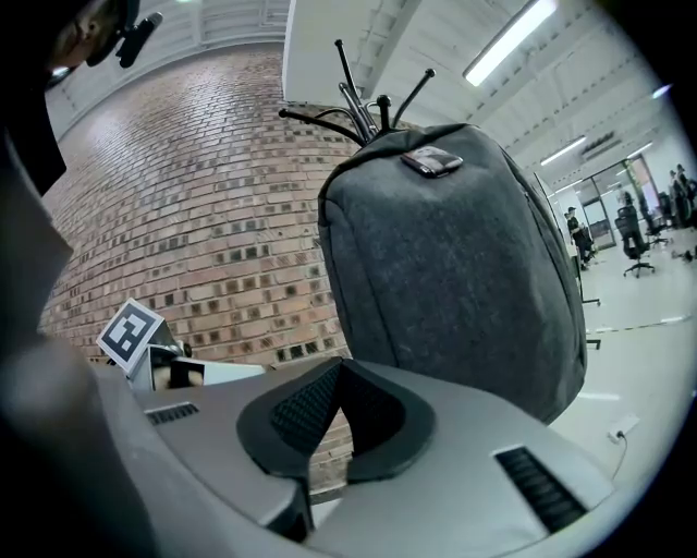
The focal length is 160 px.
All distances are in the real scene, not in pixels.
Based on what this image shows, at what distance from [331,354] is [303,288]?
29.3 cm

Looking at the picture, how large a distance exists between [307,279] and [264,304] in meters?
0.197

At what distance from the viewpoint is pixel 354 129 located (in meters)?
0.897

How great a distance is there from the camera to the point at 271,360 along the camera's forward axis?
559mm

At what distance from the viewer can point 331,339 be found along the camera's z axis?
637 millimetres

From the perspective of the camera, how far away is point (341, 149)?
827 mm

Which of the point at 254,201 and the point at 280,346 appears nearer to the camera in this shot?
the point at 280,346

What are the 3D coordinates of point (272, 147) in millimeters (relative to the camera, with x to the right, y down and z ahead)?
(-387, -693, 714)

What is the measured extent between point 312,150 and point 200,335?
1.032m

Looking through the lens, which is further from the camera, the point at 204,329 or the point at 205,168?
the point at 205,168

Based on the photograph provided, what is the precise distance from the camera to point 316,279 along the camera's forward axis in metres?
0.663

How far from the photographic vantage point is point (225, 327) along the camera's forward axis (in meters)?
0.533

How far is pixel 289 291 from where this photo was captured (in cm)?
62.5

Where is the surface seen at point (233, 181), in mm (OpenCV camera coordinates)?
(-526, -449, 630)

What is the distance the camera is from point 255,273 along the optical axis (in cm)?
60.1

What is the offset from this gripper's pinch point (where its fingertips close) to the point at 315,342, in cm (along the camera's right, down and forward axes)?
(-10.8, 21.1, 51.1)

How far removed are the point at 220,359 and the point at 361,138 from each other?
82.6 centimetres

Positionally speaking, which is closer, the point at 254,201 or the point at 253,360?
the point at 253,360

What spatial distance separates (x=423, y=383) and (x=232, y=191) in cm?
90.1

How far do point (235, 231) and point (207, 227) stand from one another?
13.8cm

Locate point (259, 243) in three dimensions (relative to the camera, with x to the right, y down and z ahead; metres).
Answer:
(-0.347, -0.133, 0.624)

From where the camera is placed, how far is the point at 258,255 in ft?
2.019

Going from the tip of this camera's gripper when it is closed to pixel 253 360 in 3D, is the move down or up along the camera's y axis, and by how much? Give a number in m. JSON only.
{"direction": "down", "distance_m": 0.268}

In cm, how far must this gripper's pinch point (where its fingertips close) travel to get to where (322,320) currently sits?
55.5
